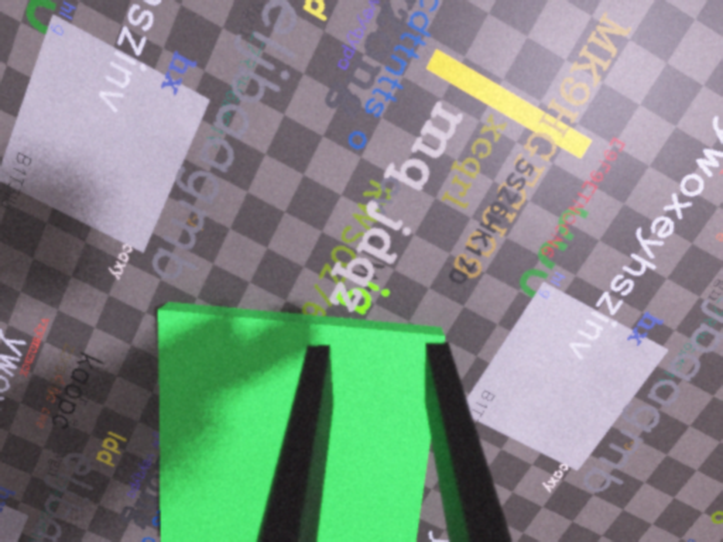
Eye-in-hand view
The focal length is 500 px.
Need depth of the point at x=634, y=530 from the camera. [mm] About 193 millimetres.
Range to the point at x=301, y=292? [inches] About 6.7 inches.
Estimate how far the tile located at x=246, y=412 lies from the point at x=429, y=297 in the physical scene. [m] About 0.075 metres.
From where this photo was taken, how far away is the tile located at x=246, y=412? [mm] About 173 millimetres.
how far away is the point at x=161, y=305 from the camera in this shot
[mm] About 172 millimetres.
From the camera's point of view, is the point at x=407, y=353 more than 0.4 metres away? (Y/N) N.
